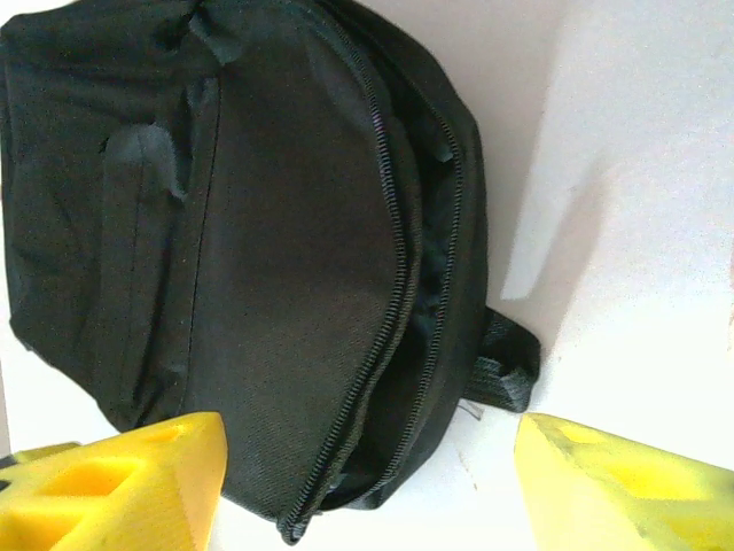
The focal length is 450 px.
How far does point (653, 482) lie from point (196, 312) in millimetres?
239

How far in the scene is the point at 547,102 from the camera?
0.706ft

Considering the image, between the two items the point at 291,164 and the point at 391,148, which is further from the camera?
the point at 291,164

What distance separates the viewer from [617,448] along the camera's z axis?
7.5cm

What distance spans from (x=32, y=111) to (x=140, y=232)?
14.1 cm

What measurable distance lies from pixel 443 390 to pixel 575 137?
13.1 cm

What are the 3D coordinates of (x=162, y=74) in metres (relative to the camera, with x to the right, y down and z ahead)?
(-0.128, -0.127, 0.284)

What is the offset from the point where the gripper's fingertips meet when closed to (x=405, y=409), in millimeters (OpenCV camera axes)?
(15, 20, 84)

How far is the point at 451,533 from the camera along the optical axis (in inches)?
9.38

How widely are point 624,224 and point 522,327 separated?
0.064 m

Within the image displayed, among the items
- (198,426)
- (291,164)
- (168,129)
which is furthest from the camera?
(168,129)

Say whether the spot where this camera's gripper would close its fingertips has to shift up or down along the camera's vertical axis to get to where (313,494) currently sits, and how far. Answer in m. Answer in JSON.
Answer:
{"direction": "down", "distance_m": 0.050}

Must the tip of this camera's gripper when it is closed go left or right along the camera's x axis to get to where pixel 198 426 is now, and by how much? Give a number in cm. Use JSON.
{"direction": "left", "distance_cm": 3.2}

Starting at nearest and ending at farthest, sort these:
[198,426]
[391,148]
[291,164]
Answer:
[198,426]
[391,148]
[291,164]

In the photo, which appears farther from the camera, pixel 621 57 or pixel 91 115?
pixel 91 115

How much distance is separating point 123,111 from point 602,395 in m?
0.331

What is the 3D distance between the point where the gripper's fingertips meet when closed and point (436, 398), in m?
0.099

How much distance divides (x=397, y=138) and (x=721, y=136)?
0.425 ft

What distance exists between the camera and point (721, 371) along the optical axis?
174 millimetres

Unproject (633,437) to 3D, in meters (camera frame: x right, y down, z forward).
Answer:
(0.116, 0.070, 0.191)

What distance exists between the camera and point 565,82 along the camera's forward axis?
0.691ft

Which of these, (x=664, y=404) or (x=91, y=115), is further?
(x=91, y=115)

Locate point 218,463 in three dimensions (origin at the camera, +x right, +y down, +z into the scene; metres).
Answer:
(-0.030, 0.039, 0.092)

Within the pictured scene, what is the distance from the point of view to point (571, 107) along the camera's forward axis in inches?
8.21

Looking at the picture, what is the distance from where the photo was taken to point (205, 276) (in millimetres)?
246

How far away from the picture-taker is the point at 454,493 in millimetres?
238

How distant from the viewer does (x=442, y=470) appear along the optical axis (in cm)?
24.2
